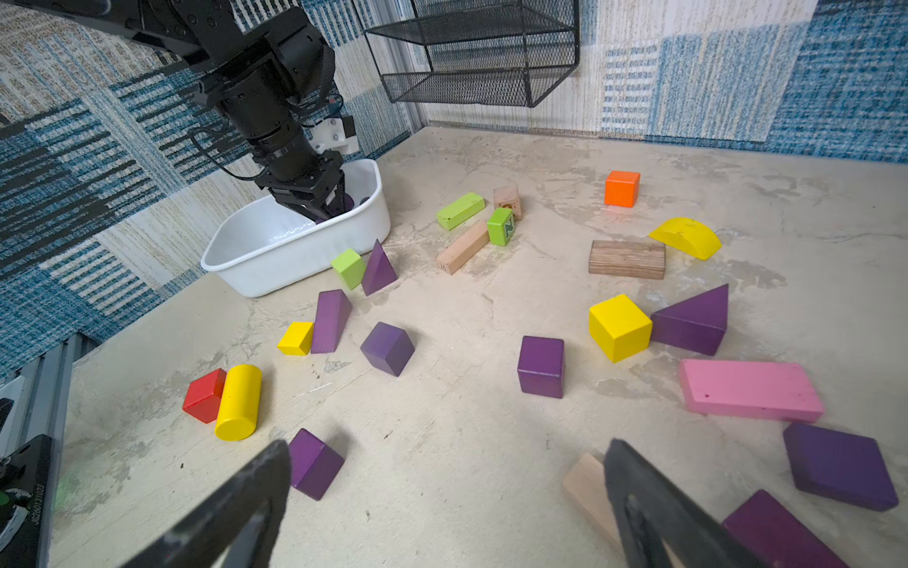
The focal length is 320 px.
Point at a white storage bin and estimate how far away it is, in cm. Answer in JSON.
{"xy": [293, 275], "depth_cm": 41.3}
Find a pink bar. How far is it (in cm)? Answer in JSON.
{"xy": [749, 388], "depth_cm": 19.2}
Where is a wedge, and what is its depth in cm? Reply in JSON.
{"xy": [330, 320], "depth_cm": 33.7}
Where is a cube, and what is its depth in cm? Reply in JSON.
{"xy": [314, 462], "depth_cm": 22.1}
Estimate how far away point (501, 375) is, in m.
0.259
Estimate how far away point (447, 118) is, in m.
0.716
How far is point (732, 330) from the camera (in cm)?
23.3
